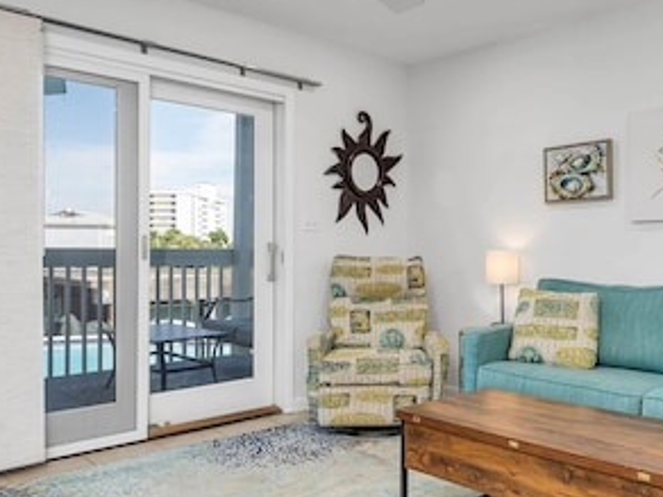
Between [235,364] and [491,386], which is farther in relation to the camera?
[235,364]

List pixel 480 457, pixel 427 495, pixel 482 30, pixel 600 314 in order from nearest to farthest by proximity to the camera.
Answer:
1. pixel 480 457
2. pixel 427 495
3. pixel 600 314
4. pixel 482 30

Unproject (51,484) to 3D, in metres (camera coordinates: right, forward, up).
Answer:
(-1.26, 3.32, -1.10)

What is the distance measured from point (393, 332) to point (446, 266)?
3.04 ft

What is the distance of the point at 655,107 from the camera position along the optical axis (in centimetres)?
354

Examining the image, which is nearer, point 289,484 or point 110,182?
point 289,484

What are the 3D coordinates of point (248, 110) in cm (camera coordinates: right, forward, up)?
(-51, 452, 92)

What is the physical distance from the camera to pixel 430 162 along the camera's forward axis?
5.01 metres

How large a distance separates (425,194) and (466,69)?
990 mm

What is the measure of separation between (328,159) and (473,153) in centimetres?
105

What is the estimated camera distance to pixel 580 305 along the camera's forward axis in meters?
3.43

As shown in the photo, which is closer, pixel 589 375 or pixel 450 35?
pixel 589 375

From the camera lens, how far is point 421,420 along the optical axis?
7.70 feet

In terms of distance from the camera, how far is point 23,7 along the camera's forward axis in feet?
11.7

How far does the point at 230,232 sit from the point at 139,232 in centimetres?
66

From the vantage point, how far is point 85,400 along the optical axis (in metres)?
3.87

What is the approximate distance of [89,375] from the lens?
3.90 m

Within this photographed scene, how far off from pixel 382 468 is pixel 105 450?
157 cm

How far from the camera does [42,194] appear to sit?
360 cm

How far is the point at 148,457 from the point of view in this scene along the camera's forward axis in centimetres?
367

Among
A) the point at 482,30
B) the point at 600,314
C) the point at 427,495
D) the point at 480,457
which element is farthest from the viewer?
the point at 482,30

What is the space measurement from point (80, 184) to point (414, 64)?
8.62 feet

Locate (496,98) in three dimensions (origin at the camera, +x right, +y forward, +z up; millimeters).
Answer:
(1185, 4487, 1059)
